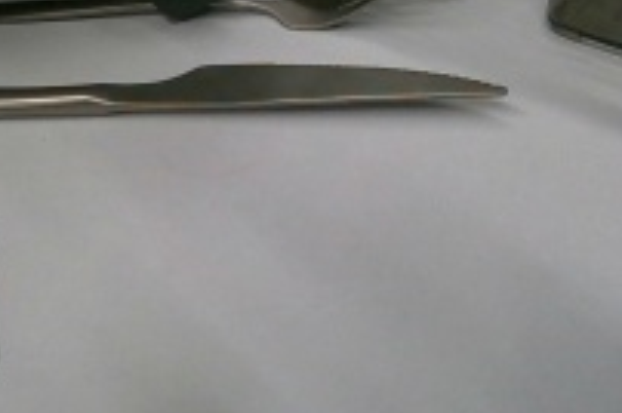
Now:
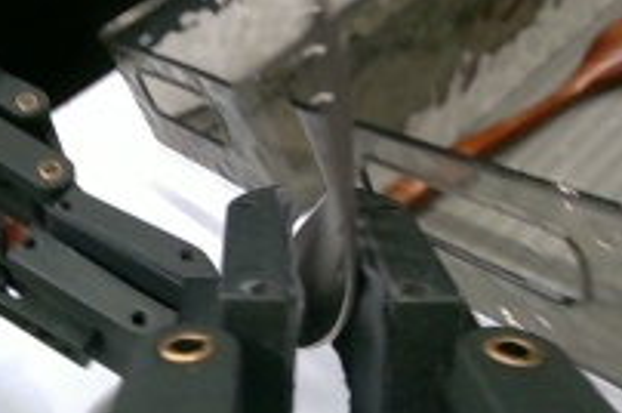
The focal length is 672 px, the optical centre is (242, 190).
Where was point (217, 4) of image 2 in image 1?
out of view
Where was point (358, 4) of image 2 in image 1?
out of view
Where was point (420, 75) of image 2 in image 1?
out of view
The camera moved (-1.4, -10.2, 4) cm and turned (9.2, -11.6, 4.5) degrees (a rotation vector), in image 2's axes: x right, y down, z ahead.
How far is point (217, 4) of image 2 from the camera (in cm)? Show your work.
Same point in image 1: out of view, so can't triangulate
Depth ≈ 42.0 cm
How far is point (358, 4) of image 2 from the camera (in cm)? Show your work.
Same point in image 1: out of view, so can't triangulate
Depth ≈ 29.5 cm
